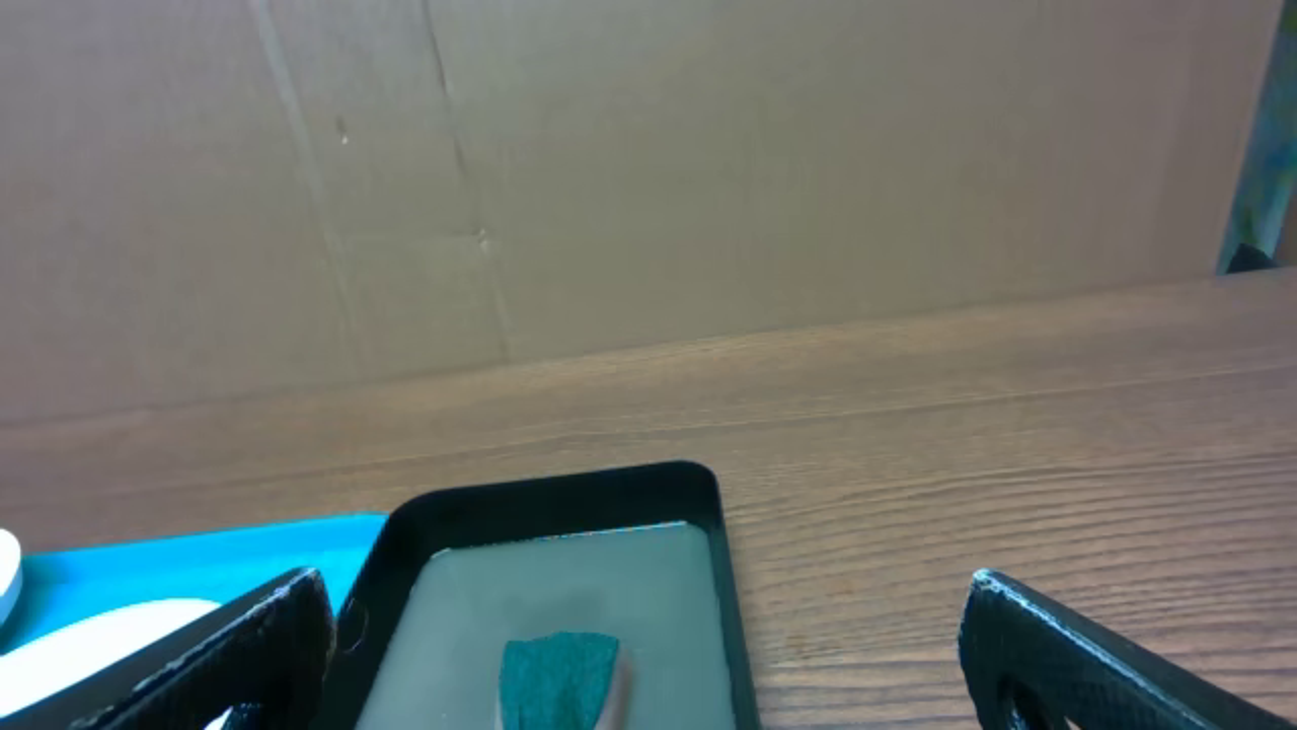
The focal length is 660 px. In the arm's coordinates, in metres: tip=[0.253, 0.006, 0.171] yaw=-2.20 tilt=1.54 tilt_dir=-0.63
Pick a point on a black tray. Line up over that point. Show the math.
Black tray: at (659, 493)
Where the gripper would land: below the image
Offset right in the image ≈ -0.015 m
Offset up in the image ≈ 0.236 m
Image right, in the arm's axes = (cos(yaw), sin(yaw)) = (cos(-2.20), sin(-2.20)) = (-0.589, -0.808)
Image up, in the arm's axes = (-sin(yaw), cos(yaw)) = (0.808, -0.589)
Move = offset right · image right + offset up · image up = -0.015 · (-0.589, -0.808) + 0.236 · (0.808, -0.589) = (0.200, -0.127) m
Goal = tip + move = (0.253, 0.006) + (0.200, -0.127) = (0.453, -0.121) m
Distance to move = √(0.200² + (-0.127)²) = 0.237 m
Lined up already (within 0.02 m)? 0.237 ≥ 0.02, so no
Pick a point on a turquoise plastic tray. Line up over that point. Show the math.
Turquoise plastic tray: at (209, 566)
Where the gripper would land: below the image
Offset right in the image ≈ -0.308 m
Offset up in the image ≈ 0.243 m
Image right, in the arm's axes = (cos(yaw), sin(yaw)) = (cos(-2.20), sin(-2.20)) = (-0.589, -0.808)
Image up, in the arm's axes = (-sin(yaw), cos(yaw)) = (0.808, -0.589)
Move = offset right · image right + offset up · image up = -0.308 · (-0.589, -0.808) + 0.243 · (0.808, -0.589) = (0.378, 0.106) m
Goal = tip + move = (0.253, 0.006) + (0.378, 0.106) = (0.631, 0.112) m
Distance to move = √(0.378² + 0.106²) = 0.393 m
Lined up already (within 0.02 m)? 0.393 ≥ 0.02, so no
